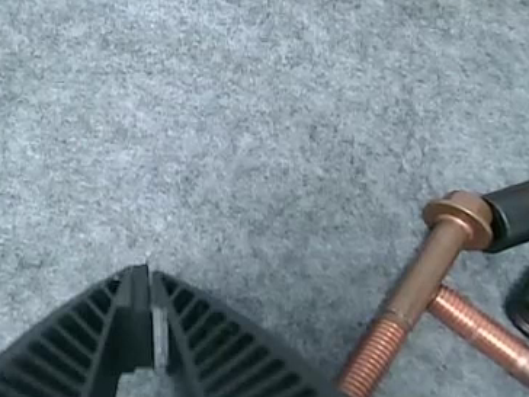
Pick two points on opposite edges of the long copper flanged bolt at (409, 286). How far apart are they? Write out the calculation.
True size ≈ 6.8 cm
Opposite edges: (340, 375), (480, 196)
Apparent size = √((480 − 340)² + (375 − 196)²) = 227 px
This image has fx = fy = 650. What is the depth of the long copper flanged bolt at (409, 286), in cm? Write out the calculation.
Distance = focal length × true size ÷ apparent size = 650 × 6.8 ÷ 227 = 19.5 cm
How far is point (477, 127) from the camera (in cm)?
22.9
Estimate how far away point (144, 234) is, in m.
0.189
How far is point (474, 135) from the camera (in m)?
0.227
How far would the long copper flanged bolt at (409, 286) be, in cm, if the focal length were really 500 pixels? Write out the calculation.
Distance = focal length × true size ÷ apparent size = 500 × 6.8 ÷ 227 = 15.0 cm
